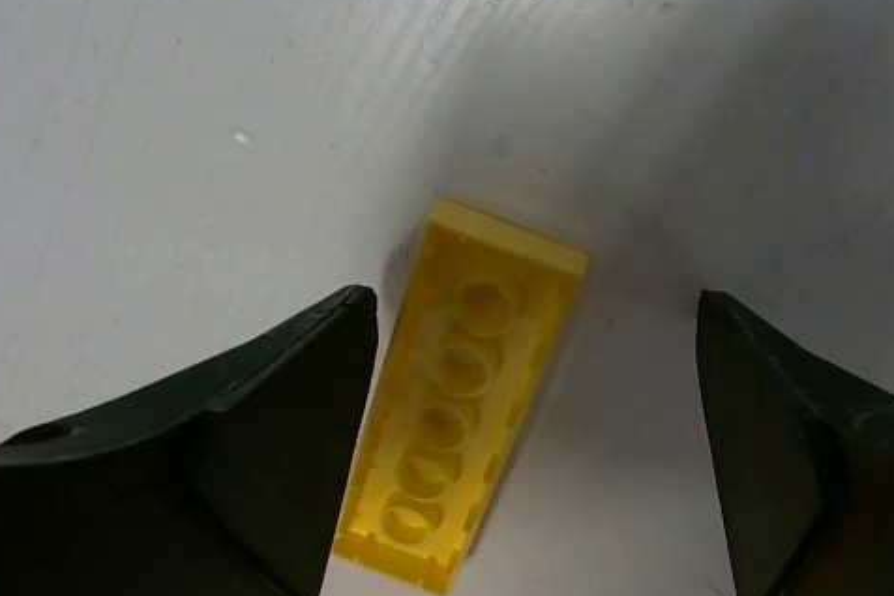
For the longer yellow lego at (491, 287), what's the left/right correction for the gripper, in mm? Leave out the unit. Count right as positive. -8
